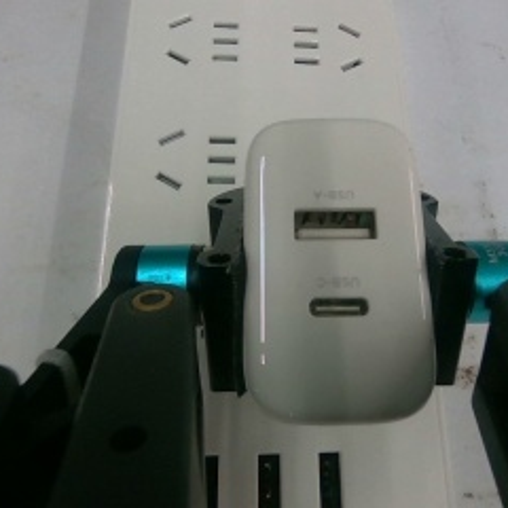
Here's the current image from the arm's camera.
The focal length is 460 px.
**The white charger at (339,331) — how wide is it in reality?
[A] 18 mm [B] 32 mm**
[B] 32 mm

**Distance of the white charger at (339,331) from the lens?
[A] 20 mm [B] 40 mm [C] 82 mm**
[C] 82 mm

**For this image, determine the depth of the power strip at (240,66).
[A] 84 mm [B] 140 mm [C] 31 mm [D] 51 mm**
[B] 140 mm

